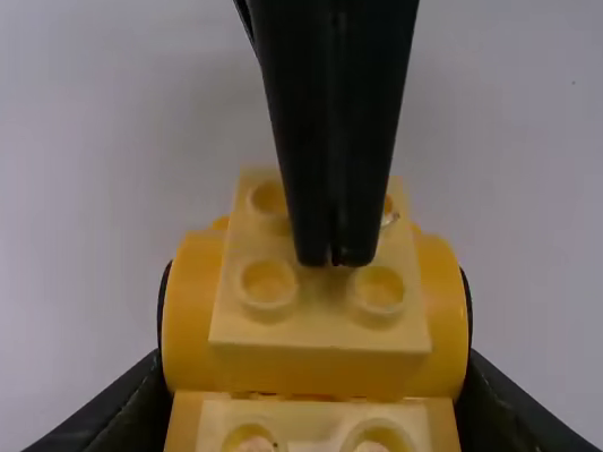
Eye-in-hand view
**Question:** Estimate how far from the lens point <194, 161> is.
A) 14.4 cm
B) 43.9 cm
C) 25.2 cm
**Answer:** A

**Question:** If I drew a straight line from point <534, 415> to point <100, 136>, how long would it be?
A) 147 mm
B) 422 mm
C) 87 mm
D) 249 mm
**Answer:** A

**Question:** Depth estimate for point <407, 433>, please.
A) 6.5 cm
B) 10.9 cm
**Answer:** A

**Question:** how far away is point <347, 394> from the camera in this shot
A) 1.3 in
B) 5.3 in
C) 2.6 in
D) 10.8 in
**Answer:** C

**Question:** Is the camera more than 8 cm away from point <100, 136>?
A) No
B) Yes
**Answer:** B

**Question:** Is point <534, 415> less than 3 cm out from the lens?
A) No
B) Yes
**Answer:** A

